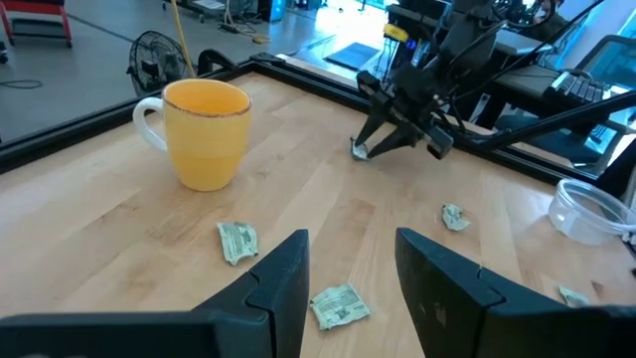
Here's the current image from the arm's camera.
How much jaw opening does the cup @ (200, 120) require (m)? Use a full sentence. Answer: The true width of the cup @ (200, 120) is 0.104 m.
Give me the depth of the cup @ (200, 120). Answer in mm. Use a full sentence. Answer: The cup @ (200, 120) appears at a camera distance of 296 mm.
